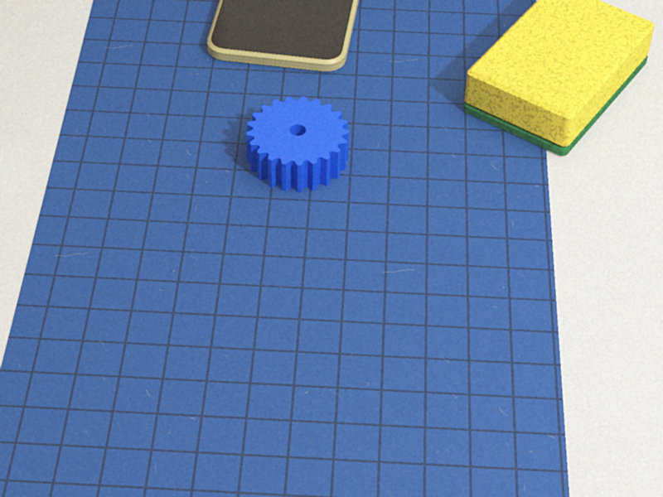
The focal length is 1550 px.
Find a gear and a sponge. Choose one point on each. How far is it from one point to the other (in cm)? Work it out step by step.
Gear: pixel (297, 144), depth ≈ 78.4 cm
Sponge: pixel (558, 70), depth ≈ 81.2 cm
Gap across the image ≈ 14.1 cm
Depth gap = 81.2 - 78.4 = 2.8 cm
Straight-line distance = sqrt(gap across the image^2 + depth gap^2) = sqrt(14.1^2 + 2.8^2) = 14.4 cm
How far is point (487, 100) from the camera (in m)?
0.814
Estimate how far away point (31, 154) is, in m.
0.803
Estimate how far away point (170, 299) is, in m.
0.736
